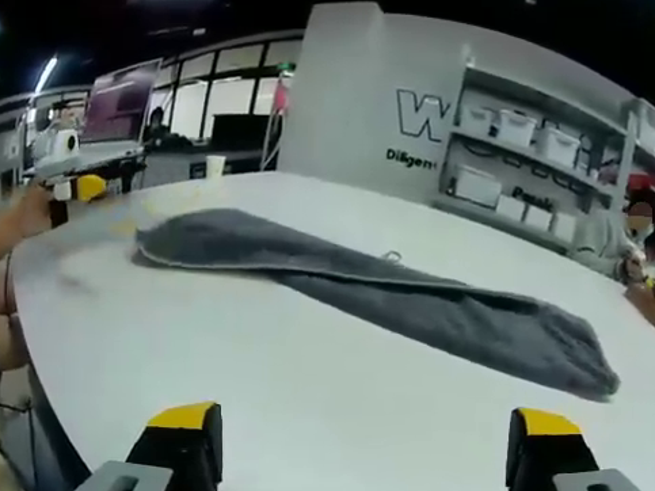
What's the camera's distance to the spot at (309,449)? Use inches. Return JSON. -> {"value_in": 5.8}
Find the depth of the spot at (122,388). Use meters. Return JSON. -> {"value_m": 0.156}
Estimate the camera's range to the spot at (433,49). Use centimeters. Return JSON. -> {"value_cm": 223.4}
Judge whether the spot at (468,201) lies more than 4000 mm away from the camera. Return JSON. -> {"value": false}
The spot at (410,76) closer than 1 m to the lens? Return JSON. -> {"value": false}
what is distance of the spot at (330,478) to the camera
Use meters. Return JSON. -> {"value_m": 0.129}
